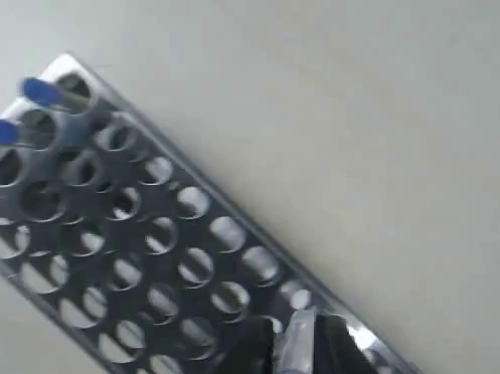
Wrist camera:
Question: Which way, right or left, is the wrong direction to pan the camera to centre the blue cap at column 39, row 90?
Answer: right

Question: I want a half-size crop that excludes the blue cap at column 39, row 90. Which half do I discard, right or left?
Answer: left

